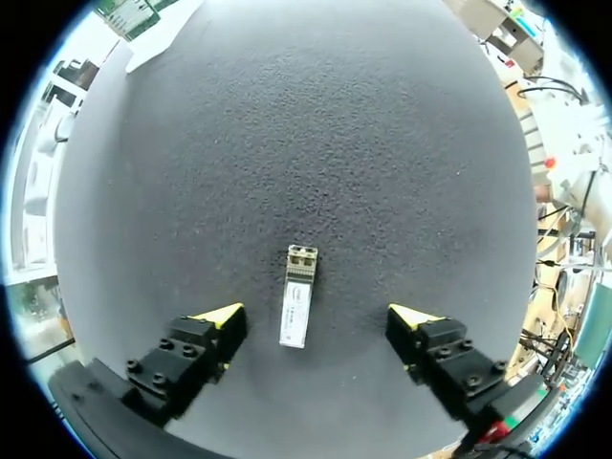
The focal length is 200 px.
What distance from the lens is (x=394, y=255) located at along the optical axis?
0.337 ft

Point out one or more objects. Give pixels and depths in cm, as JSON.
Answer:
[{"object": "dark desk", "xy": [316, 142], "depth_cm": 10.3}, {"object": "optical module", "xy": [298, 308], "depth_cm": 9.4}]

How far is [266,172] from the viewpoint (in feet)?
0.337

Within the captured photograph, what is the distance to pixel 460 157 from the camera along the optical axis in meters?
0.102

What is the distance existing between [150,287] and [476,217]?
9.06 inches

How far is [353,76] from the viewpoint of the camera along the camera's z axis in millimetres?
102

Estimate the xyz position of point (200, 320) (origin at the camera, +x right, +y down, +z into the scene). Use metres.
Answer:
(-0.050, 0.038, 0.071)

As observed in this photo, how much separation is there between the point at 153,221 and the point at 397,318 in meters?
0.159

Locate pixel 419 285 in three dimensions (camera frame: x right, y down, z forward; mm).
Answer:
(60, 30, 103)

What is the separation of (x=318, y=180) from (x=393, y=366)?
12.4cm

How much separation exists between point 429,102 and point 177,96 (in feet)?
0.626

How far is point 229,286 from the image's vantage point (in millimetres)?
103

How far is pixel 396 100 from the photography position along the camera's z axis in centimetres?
10.2

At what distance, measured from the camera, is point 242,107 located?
0.103 metres

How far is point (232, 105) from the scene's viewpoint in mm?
103
